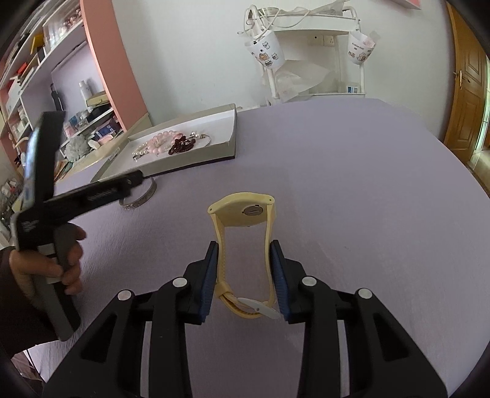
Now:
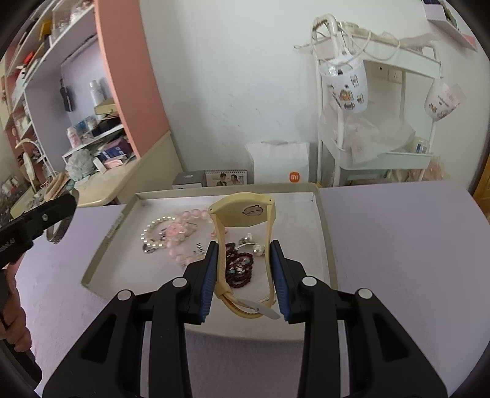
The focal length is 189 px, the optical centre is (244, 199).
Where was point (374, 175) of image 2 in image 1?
hidden
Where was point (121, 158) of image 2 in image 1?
[112, 134]
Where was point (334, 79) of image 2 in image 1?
[253, 48]
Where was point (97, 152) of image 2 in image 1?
[90, 136]
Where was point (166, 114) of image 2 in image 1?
[144, 99]
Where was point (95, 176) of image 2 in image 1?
[90, 154]
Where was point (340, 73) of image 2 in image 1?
[255, 42]
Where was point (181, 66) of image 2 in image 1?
[152, 60]
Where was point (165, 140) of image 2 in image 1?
[144, 120]
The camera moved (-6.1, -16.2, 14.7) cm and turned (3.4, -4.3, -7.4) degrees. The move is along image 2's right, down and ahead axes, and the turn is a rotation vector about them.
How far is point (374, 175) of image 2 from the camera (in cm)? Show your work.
Match in image 1: hidden, so can't triangulate
Estimated depth ≈ 69.7 cm
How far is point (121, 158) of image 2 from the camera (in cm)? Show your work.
Match in image 1: (112, 134)
Lens distortion: too large to triangulate
Estimated depth ≈ 49.8 cm
